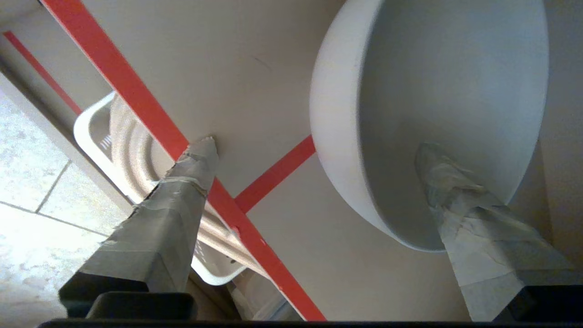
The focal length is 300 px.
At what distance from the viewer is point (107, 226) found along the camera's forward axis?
0.56 m

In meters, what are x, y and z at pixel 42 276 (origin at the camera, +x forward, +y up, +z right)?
(0.525, -0.194, -0.444)

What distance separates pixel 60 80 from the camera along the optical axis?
0.41m

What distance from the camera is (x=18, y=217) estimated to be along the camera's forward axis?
494mm

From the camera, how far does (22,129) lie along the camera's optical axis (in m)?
0.48

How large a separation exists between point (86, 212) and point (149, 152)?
1.464 ft

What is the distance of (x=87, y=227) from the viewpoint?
0.55 m

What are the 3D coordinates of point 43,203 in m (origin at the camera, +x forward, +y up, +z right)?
(0.507, -0.062, -0.428)

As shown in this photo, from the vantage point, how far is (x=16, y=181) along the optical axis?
0.48m

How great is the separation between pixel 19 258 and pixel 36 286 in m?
0.06

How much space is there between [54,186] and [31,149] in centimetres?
7.0

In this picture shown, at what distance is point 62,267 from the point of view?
0.54 meters

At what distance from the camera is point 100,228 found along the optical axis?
1.825ft
